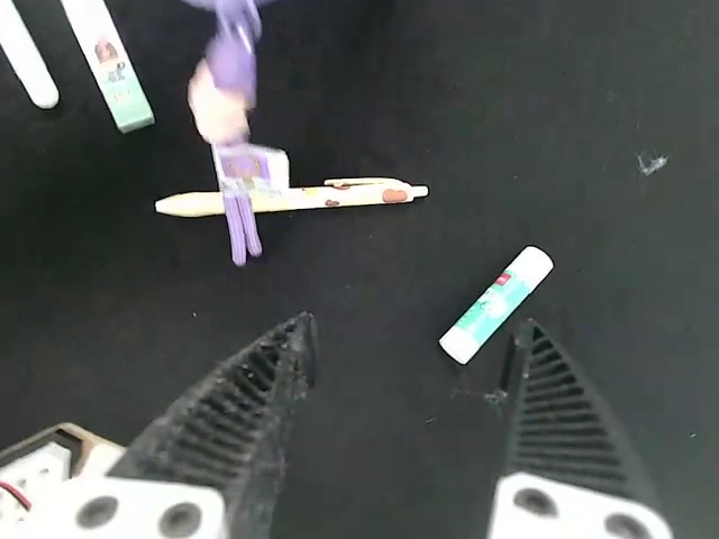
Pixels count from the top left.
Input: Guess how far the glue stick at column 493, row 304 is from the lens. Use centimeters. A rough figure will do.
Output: Approximately 31 centimeters.
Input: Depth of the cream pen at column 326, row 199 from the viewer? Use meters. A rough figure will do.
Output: Approximately 0.28 meters.
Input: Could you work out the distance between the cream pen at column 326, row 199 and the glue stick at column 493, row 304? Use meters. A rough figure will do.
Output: Approximately 0.12 meters.
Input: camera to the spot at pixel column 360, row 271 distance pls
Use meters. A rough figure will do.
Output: Approximately 0.29 meters.
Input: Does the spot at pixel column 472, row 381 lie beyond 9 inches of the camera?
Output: Yes.
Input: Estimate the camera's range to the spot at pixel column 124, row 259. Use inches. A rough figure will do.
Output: Approximately 10 inches.
